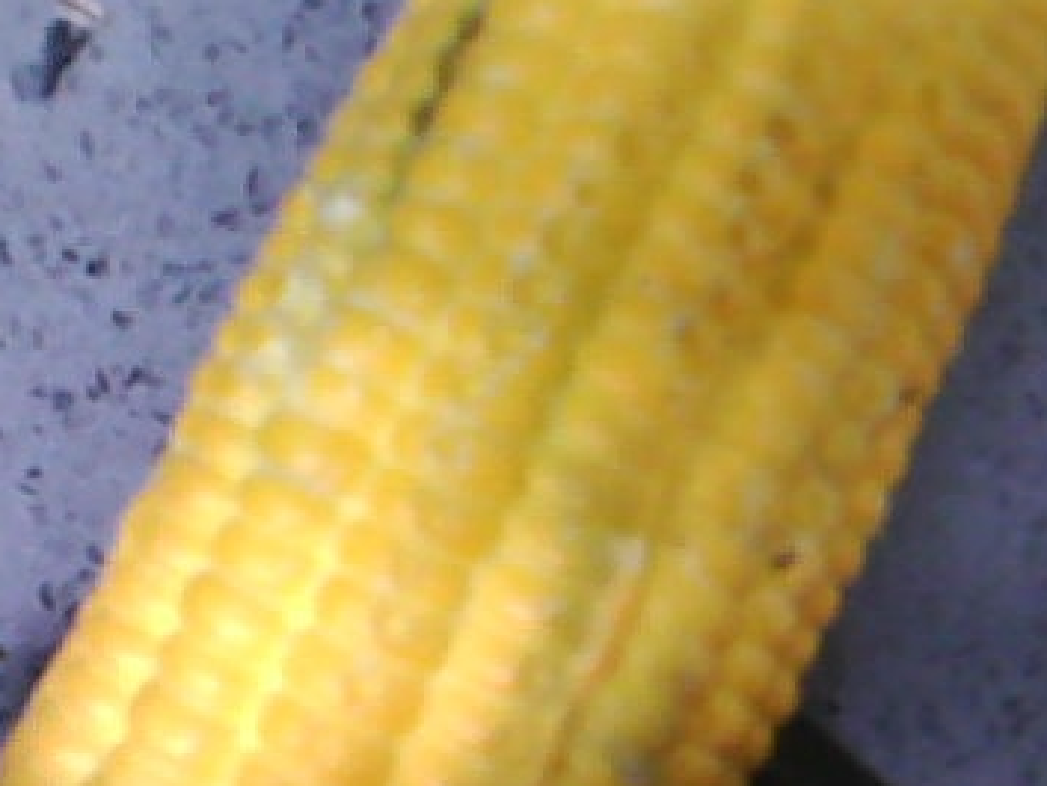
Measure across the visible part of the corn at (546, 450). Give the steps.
Real span ≈ 4.4 cm
Edge pixels: (239, 301), (837, 592)
Span in the image = √((837 - 239)² + (592 - 301)²) = 665 px
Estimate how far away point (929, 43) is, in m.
0.099
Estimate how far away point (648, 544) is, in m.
0.089
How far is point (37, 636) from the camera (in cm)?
13.9
